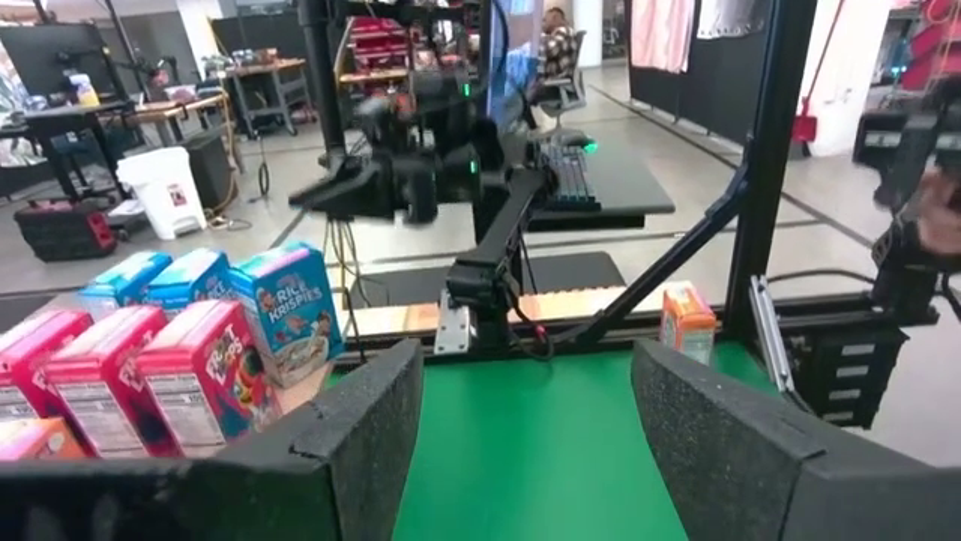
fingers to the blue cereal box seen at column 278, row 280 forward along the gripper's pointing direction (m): 0.31
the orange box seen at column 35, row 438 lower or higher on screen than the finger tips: lower
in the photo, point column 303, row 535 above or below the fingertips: below
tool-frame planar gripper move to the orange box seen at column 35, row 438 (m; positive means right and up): (-0.25, -0.12)
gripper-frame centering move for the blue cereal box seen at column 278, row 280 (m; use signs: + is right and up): (-0.20, -0.10)
